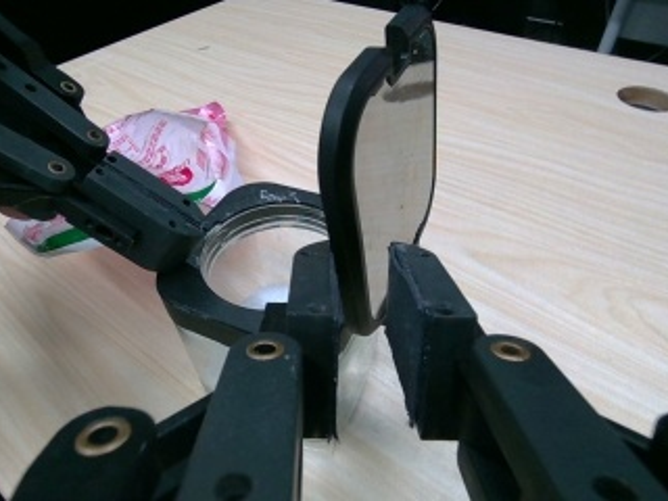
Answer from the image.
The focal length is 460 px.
The scene depth at the surface at (341, 472) is 19 centimetres.
Between the surface at (3, 278) and the surface at (560, 26), the object deeper in the scene is the surface at (560, 26).
From where the picture was taken, the surface at (201, 69) is about 48 centimetres away.
The z-distance from the camera to the surface at (145, 251) is 15 centimetres.
The distance between the camera and the surface at (195, 385) comes out to 22 centimetres.
